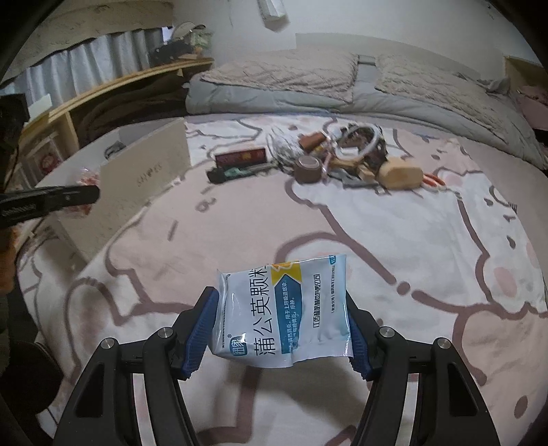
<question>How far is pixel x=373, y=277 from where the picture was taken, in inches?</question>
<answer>6.9 inches</answer>
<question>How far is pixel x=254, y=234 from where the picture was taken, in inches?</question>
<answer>9.0 inches</answer>
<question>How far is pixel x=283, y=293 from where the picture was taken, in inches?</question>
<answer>4.3 inches</answer>
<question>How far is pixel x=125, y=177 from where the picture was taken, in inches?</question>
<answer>10.3 inches</answer>
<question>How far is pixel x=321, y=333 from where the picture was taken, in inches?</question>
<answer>3.6 inches</answer>
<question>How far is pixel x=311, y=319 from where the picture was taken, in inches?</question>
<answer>3.8 inches</answer>
